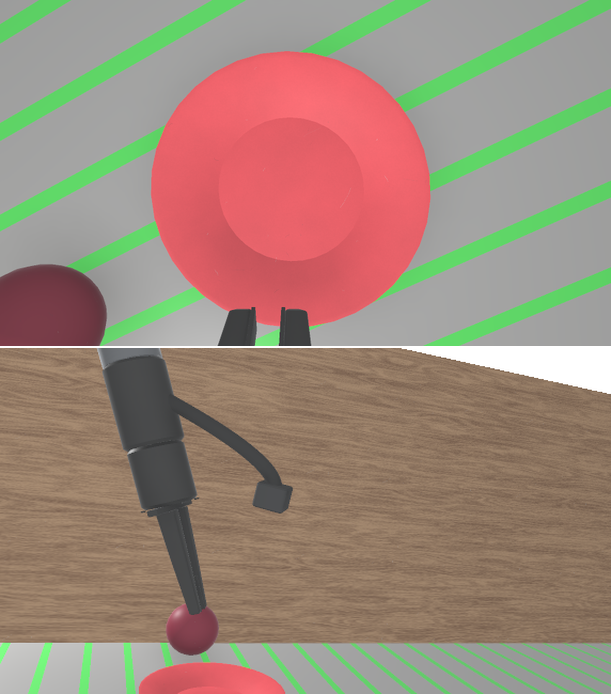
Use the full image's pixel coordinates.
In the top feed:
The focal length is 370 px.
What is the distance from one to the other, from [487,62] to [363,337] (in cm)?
17.2

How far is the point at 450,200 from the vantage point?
8.28 inches

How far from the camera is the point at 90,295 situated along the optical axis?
201mm

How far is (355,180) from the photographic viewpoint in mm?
208

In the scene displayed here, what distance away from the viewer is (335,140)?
0.206m

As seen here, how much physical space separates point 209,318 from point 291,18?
18.4 cm

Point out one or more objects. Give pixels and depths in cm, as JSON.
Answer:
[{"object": "plate", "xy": [291, 187], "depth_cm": 21.1}, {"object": "ball", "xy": [51, 308], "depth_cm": 18.1}]

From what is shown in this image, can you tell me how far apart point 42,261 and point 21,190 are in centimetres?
4.6

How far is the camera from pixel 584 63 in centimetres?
19.6

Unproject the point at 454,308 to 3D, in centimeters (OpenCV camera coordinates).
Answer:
(8.8, 8.0, 21.9)

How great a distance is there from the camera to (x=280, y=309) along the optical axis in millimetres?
209

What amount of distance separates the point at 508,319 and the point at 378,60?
0.553 ft

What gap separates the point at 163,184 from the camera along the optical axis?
0.201m

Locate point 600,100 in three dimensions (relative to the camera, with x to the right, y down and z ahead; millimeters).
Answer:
(157, -39, 198)

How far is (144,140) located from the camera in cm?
21.6
